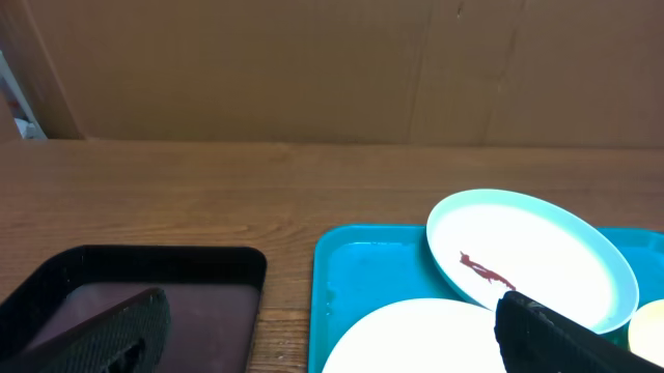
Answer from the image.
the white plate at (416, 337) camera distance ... 27 cm
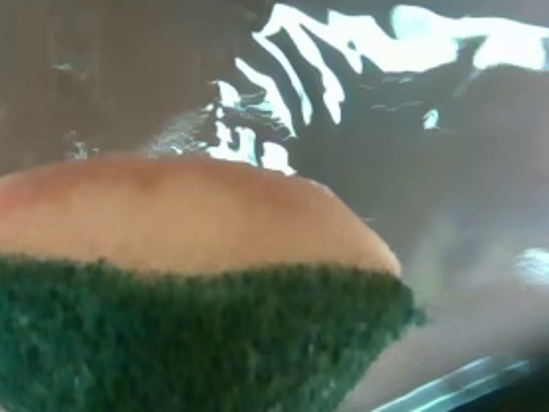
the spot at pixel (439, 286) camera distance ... 16 cm
